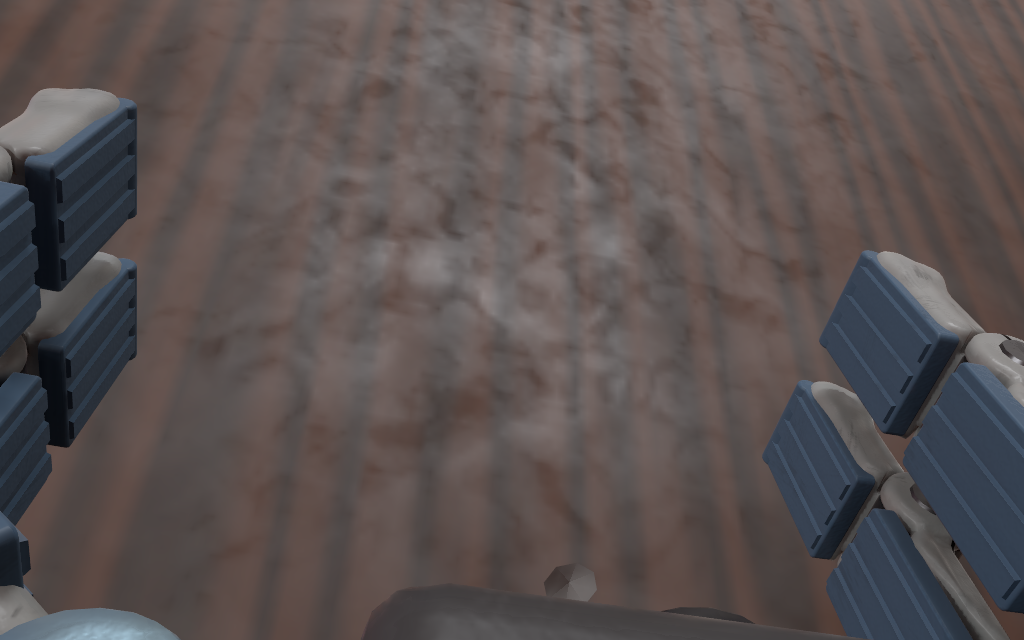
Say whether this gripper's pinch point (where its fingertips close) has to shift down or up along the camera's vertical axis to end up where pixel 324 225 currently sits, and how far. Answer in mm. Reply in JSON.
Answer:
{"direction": "up", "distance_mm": 50}

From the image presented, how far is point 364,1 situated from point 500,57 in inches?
4.23

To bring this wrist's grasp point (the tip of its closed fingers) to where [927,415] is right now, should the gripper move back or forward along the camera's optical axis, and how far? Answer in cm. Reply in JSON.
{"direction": "back", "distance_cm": 2.8}

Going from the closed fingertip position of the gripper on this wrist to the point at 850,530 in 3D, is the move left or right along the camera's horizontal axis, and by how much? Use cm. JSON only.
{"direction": "right", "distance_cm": 6.1}

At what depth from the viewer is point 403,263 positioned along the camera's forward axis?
0.477 m

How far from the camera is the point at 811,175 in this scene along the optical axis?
24.05 inches

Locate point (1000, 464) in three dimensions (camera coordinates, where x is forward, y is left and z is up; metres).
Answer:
(0.107, -0.062, -0.018)

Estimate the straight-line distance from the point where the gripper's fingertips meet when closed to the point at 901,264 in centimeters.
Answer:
6.9

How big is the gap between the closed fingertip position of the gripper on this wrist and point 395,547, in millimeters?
256

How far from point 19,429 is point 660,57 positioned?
2.025 ft

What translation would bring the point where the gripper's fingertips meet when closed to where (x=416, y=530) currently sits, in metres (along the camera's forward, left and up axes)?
(0.235, 0.040, -0.099)

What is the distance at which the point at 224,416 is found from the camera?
0.397 metres

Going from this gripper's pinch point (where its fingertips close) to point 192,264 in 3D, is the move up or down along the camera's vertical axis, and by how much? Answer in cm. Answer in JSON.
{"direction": "up", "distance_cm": 2.6}

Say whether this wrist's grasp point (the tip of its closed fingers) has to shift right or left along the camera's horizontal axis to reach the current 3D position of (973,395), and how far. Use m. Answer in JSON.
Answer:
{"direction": "right", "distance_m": 0.065}

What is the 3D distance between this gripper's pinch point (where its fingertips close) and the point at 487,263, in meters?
0.343

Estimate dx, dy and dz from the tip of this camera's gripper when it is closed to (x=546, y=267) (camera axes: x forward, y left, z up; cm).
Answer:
(35.0, -2.4, 2.8)

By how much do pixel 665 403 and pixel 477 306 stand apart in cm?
11.6

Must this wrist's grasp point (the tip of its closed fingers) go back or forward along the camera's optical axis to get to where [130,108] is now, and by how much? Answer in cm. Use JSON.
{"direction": "back", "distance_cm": 2.3}

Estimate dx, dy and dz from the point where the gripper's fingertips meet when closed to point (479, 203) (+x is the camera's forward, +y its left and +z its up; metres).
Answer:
(0.369, 0.016, 0.068)

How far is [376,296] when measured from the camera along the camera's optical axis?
0.459 meters
